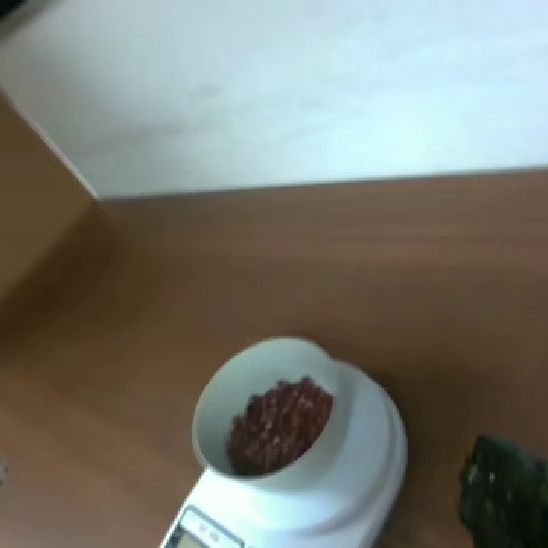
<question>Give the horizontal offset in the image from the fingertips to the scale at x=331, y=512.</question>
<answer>6.6 cm right.</answer>
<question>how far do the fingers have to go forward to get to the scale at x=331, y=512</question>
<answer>16.7 cm.</answer>
